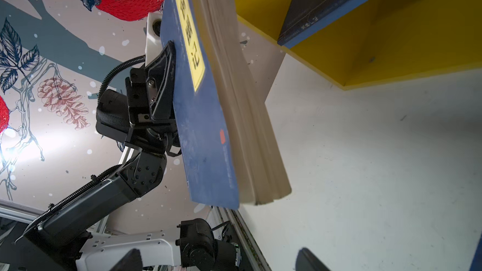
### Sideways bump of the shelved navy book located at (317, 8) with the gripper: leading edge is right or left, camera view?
right

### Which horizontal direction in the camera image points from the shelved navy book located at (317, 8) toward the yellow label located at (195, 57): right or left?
left

